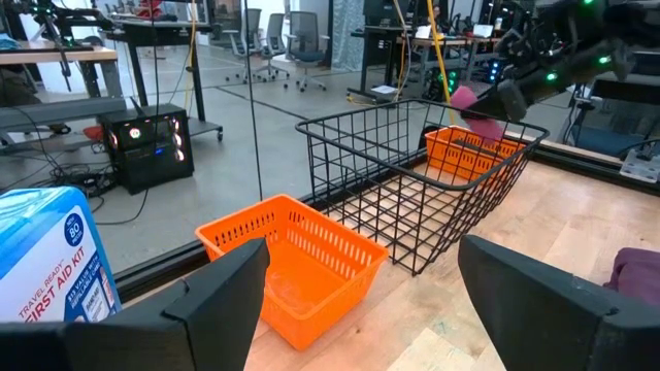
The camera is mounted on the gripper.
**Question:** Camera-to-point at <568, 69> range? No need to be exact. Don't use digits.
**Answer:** forty-five centimetres

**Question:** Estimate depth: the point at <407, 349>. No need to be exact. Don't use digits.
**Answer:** twenty-eight centimetres

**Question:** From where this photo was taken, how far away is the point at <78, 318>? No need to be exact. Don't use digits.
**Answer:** twenty-two centimetres

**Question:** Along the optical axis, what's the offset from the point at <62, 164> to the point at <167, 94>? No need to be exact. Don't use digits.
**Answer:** one hundred sixteen centimetres

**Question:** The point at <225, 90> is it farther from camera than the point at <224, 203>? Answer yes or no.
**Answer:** yes

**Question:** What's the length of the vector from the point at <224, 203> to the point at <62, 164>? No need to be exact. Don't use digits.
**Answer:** one hundred thirteen centimetres

